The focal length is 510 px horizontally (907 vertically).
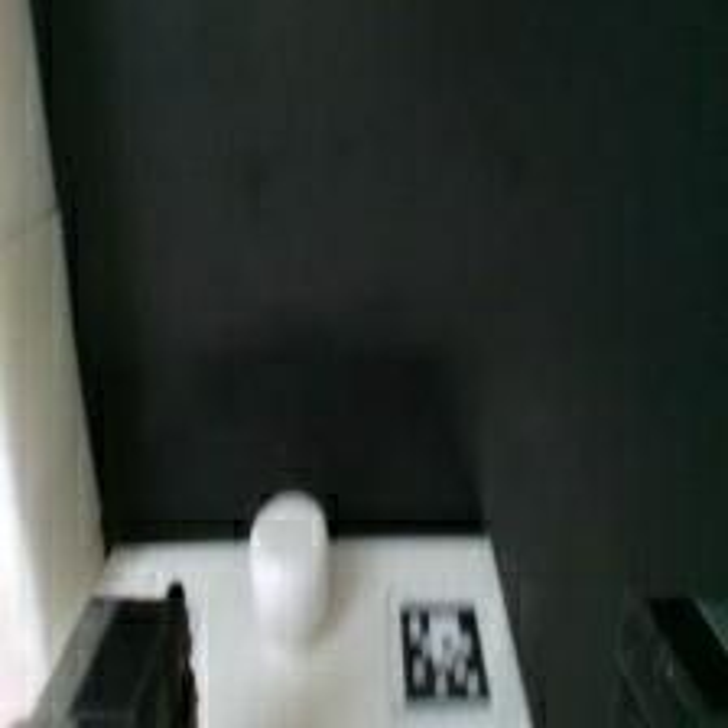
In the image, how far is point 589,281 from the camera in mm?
139

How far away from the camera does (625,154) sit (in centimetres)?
13.3

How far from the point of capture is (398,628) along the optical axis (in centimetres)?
13.3

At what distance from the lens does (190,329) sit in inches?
5.54

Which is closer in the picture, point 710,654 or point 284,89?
point 710,654

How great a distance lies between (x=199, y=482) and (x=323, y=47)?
7.8 cm

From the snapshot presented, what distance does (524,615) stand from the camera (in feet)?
0.532

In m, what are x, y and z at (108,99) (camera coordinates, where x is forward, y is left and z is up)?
(0.128, 0.065, 0.036)

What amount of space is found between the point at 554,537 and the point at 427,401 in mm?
47

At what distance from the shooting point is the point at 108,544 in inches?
6.07

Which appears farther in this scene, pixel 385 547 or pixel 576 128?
pixel 385 547

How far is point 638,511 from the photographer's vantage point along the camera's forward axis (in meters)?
0.155

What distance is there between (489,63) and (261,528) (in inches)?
3.36

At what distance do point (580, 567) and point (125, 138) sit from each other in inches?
5.76

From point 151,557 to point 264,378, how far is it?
0.047 meters

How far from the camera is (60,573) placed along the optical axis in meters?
0.133

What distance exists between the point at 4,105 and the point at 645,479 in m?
0.177

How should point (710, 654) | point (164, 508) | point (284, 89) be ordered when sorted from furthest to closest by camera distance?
point (164, 508) > point (284, 89) > point (710, 654)

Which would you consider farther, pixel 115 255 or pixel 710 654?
pixel 115 255

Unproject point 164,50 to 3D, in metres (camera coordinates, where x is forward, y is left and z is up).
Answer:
(0.126, 0.050, 0.042)

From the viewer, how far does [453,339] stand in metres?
0.142

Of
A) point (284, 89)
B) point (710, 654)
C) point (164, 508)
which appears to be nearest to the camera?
point (710, 654)

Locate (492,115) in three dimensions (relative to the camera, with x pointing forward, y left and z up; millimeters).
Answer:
(130, -31, 35)
